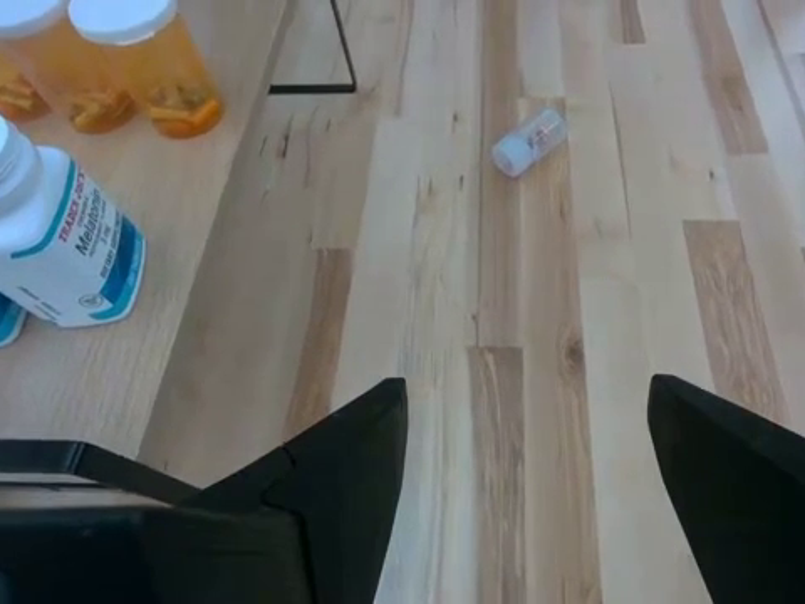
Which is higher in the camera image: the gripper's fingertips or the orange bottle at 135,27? The orange bottle at 135,27.
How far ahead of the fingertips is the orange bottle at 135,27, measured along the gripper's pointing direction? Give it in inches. Roughly 6.6 in.
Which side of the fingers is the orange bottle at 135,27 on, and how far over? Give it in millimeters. Left by 163 mm.
